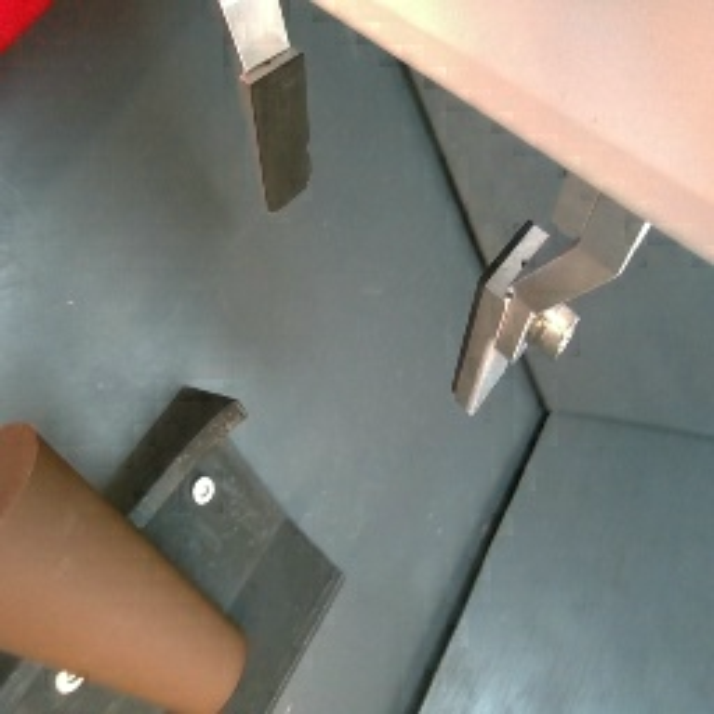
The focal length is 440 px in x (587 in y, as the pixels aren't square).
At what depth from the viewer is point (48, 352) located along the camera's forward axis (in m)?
0.185

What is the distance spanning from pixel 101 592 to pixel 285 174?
104 millimetres

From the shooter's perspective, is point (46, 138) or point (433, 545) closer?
point (46, 138)

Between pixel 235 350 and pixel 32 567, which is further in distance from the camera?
pixel 235 350

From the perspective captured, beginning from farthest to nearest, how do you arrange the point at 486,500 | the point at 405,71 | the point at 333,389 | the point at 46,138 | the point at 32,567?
the point at 486,500, the point at 405,71, the point at 333,389, the point at 46,138, the point at 32,567

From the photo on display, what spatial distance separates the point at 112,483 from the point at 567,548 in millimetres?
315

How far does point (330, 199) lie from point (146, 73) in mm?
107

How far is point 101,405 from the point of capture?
0.644ft

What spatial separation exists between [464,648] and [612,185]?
0.293m

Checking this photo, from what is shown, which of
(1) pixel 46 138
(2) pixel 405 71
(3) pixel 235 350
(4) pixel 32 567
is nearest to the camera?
(4) pixel 32 567

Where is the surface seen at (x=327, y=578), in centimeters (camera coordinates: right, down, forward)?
(-1.1, 8.6, 22.4)

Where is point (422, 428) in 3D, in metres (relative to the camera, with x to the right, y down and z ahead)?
(0.052, 0.038, 0.306)

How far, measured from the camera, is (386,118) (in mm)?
287

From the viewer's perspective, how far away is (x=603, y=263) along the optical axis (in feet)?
0.293

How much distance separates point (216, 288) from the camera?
0.225 m

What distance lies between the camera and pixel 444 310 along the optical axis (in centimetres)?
31.8

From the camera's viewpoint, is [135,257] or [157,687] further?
[135,257]

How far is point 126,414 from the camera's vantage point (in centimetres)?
20.2

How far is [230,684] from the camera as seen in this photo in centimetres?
19.7

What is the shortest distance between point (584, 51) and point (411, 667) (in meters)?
0.306

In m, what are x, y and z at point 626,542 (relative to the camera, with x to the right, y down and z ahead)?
(0.215, 0.108, 0.334)

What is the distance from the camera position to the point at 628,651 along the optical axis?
306 millimetres

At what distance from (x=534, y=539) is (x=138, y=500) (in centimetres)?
29.2
